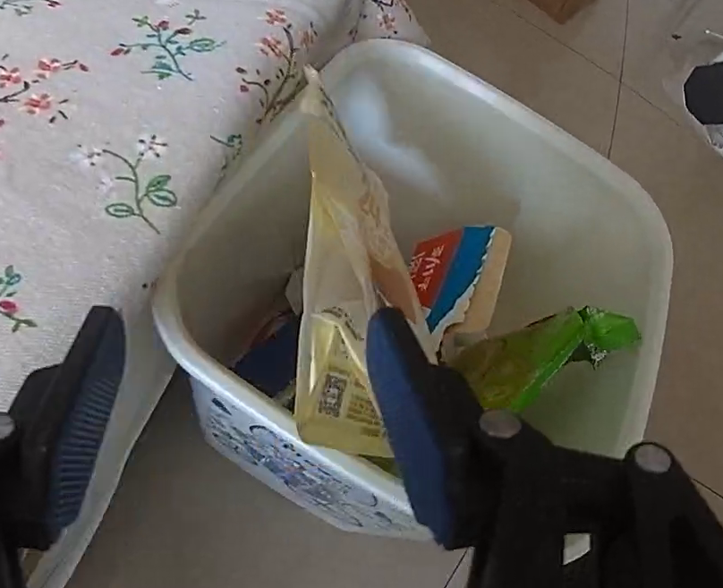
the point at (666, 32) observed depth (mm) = 1031
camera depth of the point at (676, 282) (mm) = 670
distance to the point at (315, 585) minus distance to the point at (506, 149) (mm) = 89
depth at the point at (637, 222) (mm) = 299
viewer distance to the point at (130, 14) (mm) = 187
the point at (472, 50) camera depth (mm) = 751
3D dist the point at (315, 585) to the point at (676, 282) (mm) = 580
